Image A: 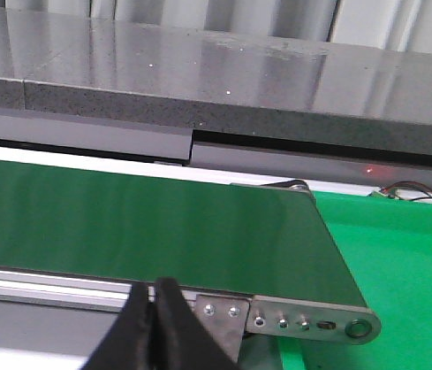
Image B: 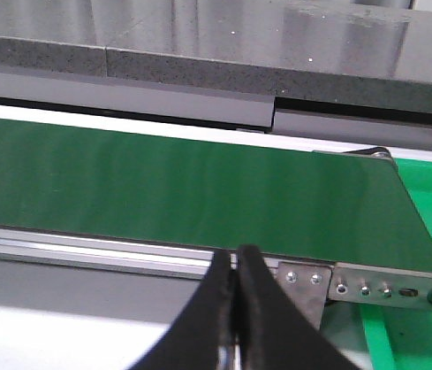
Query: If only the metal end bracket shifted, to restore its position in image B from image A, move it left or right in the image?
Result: right
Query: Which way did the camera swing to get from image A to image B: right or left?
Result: left
